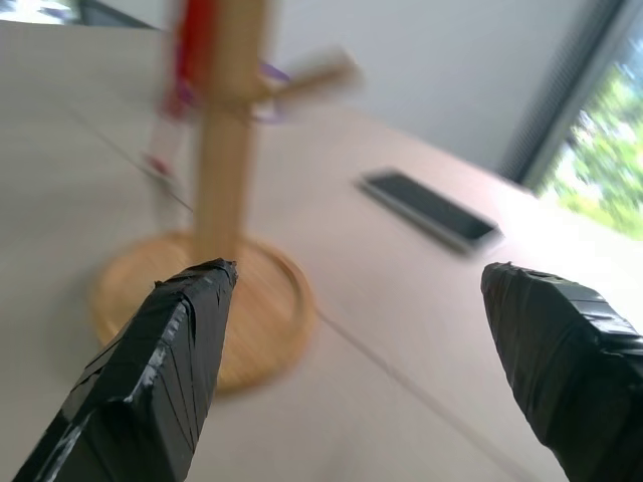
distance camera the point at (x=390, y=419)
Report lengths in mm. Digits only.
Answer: 220
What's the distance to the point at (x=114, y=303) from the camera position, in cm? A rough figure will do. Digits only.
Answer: 22
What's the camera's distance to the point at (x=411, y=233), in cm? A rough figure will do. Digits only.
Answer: 41
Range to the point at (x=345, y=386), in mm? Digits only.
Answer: 231
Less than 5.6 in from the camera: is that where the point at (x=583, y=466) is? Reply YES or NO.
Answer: YES
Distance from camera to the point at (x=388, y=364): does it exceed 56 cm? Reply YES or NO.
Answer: NO
